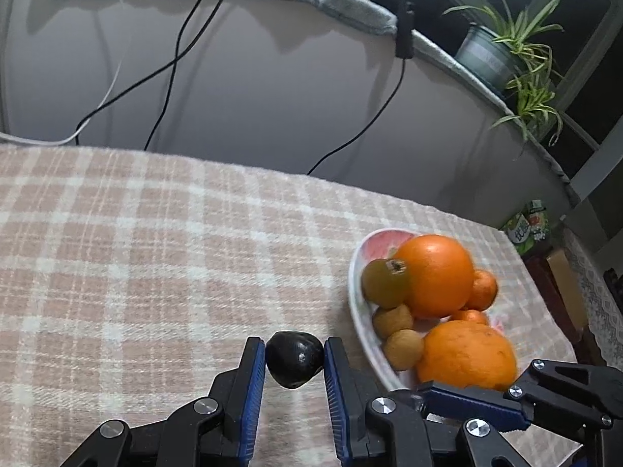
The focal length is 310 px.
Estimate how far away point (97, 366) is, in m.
0.128
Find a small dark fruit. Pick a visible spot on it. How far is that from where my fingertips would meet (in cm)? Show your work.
Where the fingertips would meet: at (294, 348), depth: about 13.1 cm
Small dark fruit: at (293, 353), depth: about 11.5 cm
Ahead = object depth - fingertip depth = 11.5 - 13.1 = -1.6 cm
Right of the fingertips: about 0.0 cm
Down from the fingertips: about -0.2 cm
Total distance = sqrt(ahead^2 + right^2 + down^2) = sqrt((-1.6)^2 + 0.0^2 + (-0.2)^2) = 1.6 cm
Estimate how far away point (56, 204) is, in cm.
16.6
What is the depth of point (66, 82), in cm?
25.2
